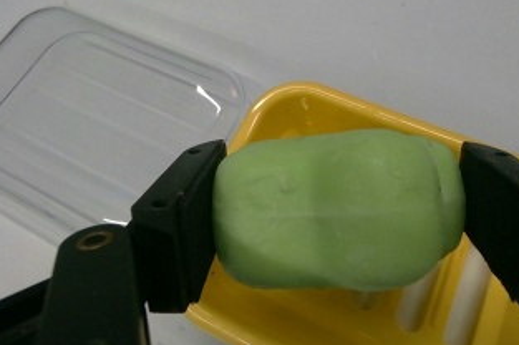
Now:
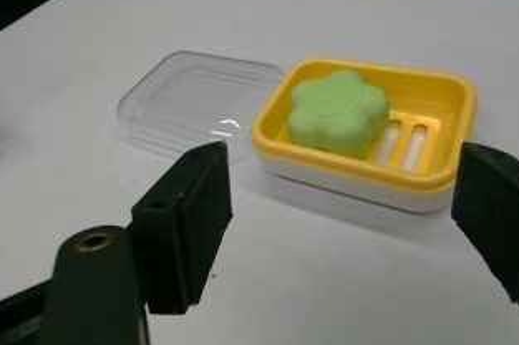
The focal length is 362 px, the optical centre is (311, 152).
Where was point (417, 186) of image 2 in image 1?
out of view
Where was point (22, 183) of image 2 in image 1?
out of view
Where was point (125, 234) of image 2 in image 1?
on the gripper
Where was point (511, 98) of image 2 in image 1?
out of view
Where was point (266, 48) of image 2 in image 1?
[216, 3]
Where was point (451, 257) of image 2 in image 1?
out of view
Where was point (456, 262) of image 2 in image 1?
out of view
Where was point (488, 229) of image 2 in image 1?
on the gripper
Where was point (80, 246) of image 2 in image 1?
on the gripper
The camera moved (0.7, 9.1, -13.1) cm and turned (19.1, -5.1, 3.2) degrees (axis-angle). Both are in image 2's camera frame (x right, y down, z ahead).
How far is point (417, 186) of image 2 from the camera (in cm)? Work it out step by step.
Same point in image 1: out of view, so can't triangulate
Depth by eye ≈ 18.7 cm
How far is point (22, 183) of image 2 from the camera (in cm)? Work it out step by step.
Same point in image 1: out of view, so can't triangulate
Depth by eye ≈ 29.0 cm
